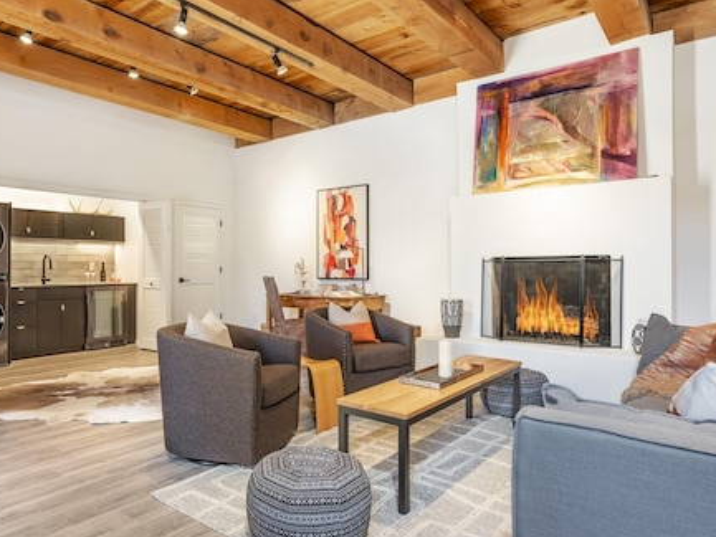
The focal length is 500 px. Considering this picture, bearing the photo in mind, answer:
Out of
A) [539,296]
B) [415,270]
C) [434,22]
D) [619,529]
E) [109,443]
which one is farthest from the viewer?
[415,270]

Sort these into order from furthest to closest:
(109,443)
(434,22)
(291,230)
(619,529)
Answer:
1. (291,230)
2. (434,22)
3. (109,443)
4. (619,529)

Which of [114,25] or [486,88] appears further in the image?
[486,88]

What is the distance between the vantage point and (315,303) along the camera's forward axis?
5962mm

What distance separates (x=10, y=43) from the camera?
4.43 m

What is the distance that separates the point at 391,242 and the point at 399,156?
3.31 ft

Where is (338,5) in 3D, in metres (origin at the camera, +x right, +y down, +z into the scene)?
(-0.17, -2.13, 4.08)

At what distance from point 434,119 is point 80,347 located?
5.34 meters

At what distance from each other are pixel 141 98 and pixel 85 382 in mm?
3175

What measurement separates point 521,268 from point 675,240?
1.21 metres

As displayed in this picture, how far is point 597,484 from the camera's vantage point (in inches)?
47.1

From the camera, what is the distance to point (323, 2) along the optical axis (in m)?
4.02

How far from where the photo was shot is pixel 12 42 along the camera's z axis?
4.44m

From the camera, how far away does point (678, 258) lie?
440 cm

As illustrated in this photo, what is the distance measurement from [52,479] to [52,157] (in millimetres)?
4236

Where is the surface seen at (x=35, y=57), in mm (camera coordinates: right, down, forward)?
(-3112, -2041, 4611)

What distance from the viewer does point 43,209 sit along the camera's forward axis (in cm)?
683

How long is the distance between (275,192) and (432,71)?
269 centimetres

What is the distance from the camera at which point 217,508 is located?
7.49 ft

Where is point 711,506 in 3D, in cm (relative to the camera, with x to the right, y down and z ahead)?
(72, 49, 109)

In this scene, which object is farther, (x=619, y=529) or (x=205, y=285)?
(x=205, y=285)

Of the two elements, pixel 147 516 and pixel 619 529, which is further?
pixel 147 516

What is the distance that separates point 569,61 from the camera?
15.2 feet
